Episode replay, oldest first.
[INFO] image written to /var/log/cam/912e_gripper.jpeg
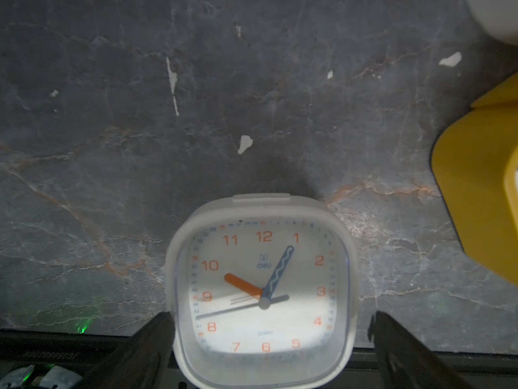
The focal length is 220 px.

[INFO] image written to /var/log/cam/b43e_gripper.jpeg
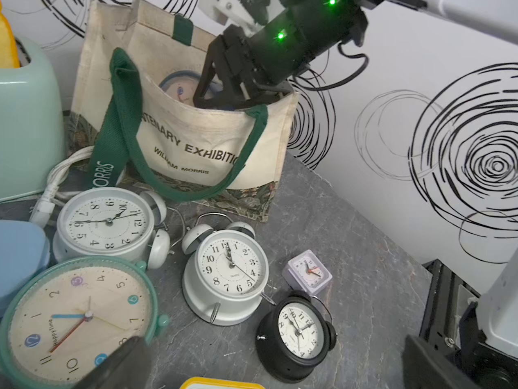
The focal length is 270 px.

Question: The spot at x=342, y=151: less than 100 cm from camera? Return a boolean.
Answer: true

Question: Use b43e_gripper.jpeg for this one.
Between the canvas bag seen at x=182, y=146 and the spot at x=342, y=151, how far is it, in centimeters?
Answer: About 46.6 cm.

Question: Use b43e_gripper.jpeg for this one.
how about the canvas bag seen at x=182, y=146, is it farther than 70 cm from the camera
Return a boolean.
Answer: false

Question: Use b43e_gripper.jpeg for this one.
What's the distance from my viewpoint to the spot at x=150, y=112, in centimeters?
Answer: The depth is 35.4 cm.

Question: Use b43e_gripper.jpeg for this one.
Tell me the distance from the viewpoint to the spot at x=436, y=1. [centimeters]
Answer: Roughly 21.1 cm.

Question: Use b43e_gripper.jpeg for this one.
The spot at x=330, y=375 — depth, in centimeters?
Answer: Somewhere near 36.8 cm.

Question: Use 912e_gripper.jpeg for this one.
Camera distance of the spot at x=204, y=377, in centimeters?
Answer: Maybe 11.3 cm.

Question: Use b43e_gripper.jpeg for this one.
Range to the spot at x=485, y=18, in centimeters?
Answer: Maybe 20.3 cm.

